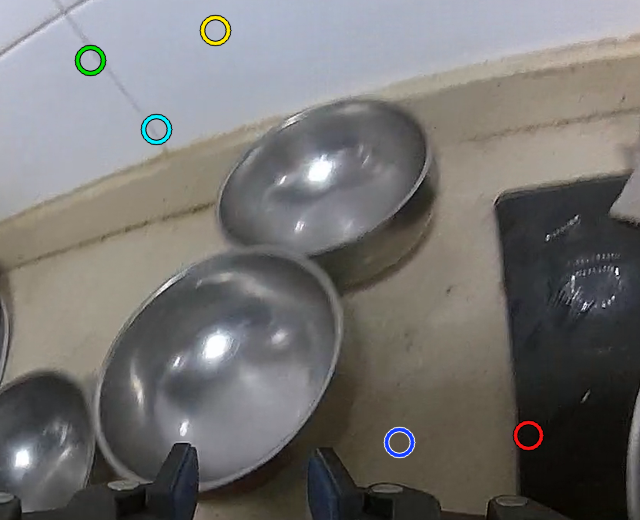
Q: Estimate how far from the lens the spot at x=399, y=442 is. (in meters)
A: 0.231 m
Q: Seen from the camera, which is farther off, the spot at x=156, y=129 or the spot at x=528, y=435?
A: The spot at x=156, y=129
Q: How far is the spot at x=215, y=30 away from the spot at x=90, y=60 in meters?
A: 0.086 m
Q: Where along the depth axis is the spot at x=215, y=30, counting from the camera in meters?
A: 0.317 m
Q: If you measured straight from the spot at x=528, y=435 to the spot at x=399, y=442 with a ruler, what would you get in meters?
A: 0.055 m
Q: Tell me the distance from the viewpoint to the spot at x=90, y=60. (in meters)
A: 0.333 m
